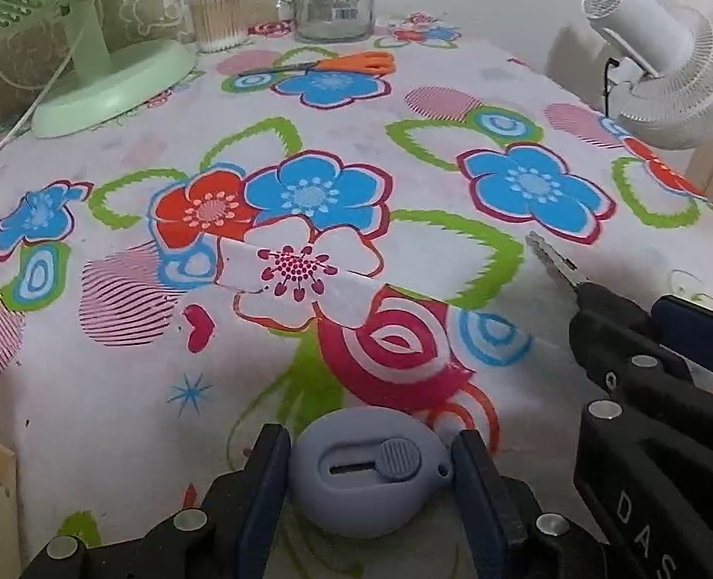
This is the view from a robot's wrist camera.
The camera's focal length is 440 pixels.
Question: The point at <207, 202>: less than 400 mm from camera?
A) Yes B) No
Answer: A

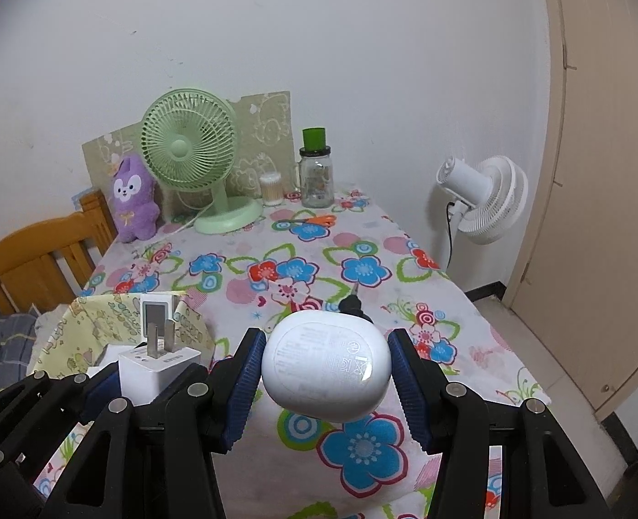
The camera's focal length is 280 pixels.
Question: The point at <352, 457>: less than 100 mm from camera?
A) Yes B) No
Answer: B

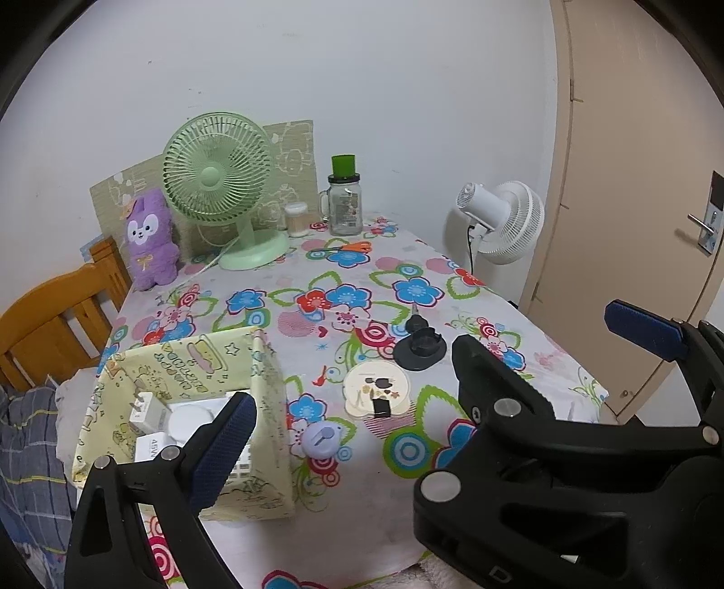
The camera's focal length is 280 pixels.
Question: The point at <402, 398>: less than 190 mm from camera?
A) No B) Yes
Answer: A

